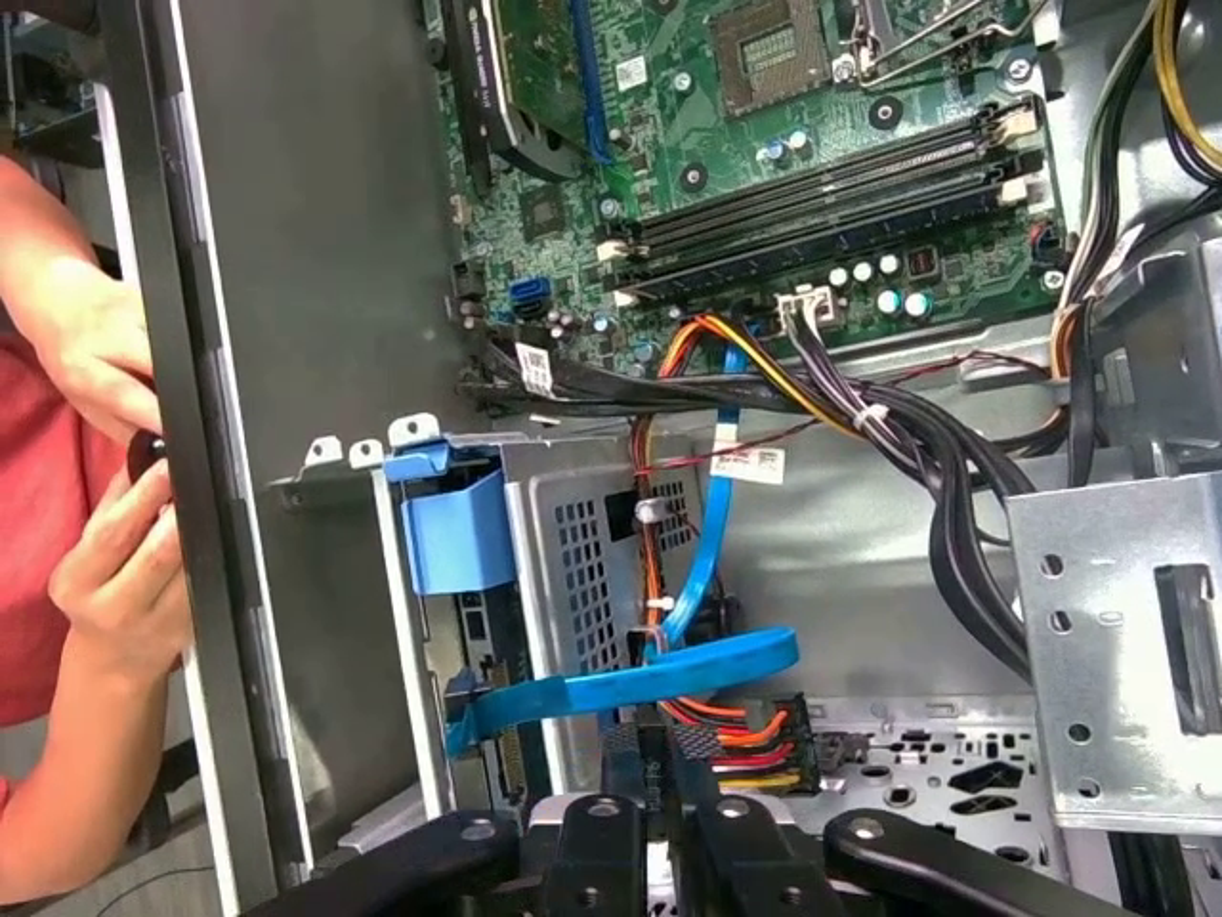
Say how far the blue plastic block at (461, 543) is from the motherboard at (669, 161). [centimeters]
19.8 cm.

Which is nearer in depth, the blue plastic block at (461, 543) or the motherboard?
The blue plastic block.

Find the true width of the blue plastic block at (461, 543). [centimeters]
2.7 cm.

